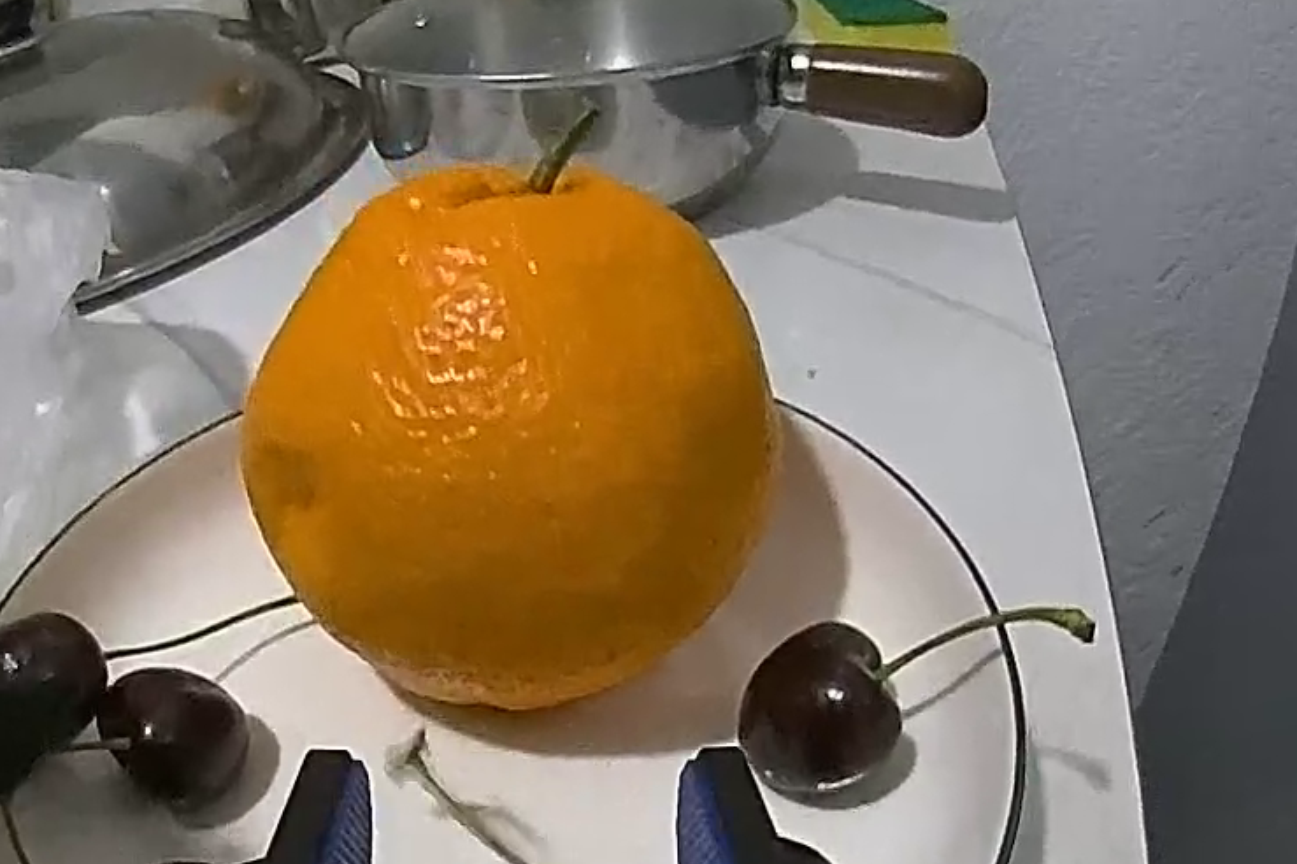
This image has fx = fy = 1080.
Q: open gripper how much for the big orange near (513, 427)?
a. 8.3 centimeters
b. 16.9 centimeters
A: a.
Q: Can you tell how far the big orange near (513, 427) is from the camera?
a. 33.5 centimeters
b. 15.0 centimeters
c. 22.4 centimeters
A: b.
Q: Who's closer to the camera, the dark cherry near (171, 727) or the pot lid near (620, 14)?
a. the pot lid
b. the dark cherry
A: b.
